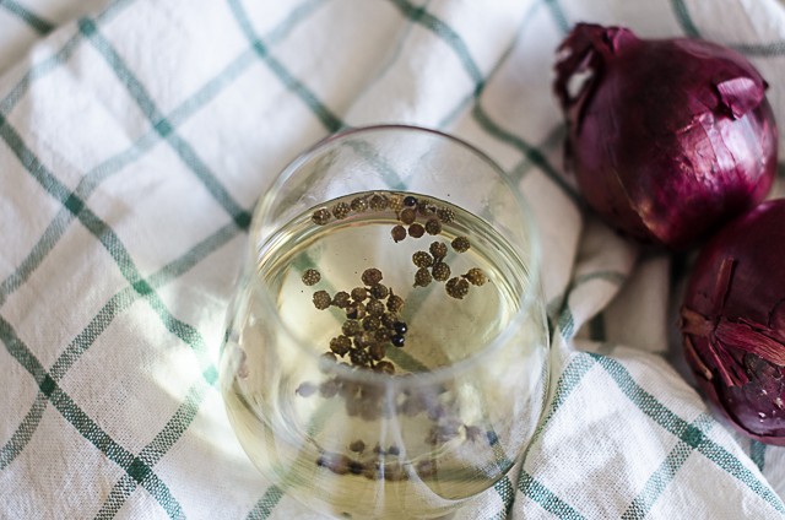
Would a 9.2 cm slot accommodate the red onion at (x=665, y=131) widthwise?

yes

